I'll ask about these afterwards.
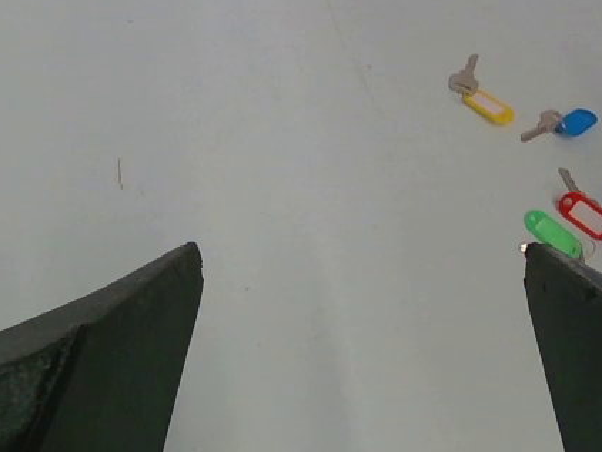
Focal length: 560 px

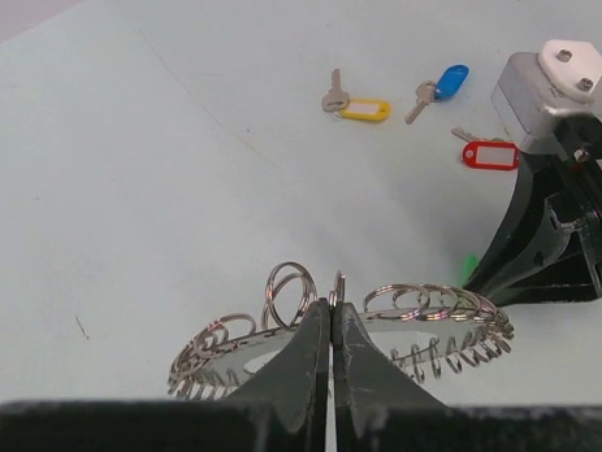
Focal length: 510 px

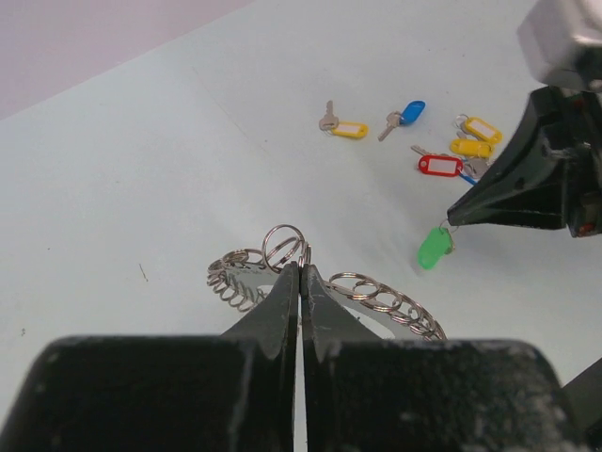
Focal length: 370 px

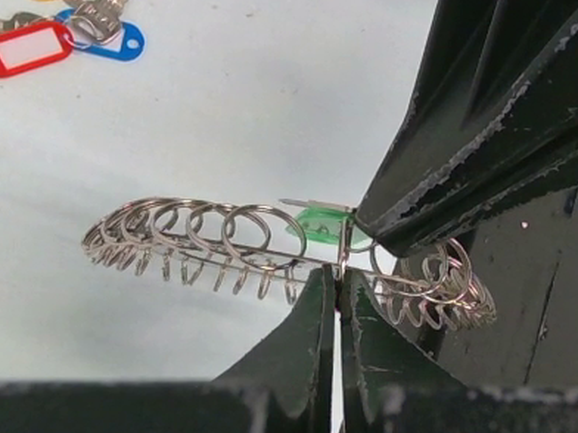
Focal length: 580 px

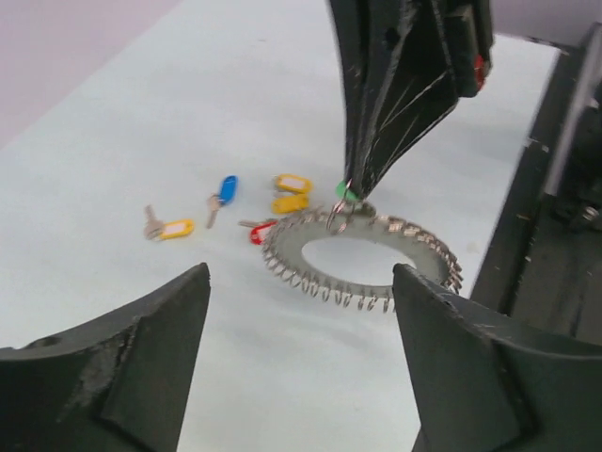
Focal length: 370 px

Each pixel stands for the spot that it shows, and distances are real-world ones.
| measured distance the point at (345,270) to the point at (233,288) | 13.0 cm |
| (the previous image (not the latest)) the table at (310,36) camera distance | 35.3 cm |
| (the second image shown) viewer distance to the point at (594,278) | 26.3 cm |
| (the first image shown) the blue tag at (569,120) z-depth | 45.5 cm |
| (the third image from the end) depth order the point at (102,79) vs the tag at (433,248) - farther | the point at (102,79) |
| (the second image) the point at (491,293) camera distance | 30.8 cm |
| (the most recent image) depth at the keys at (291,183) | 48.1 cm |
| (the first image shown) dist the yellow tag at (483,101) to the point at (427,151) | 7.5 cm |
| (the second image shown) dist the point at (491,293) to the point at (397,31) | 31.1 cm |
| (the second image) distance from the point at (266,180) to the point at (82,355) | 20.0 cm |
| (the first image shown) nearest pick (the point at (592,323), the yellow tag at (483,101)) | the point at (592,323) |
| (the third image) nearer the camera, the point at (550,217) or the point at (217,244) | the point at (550,217) |
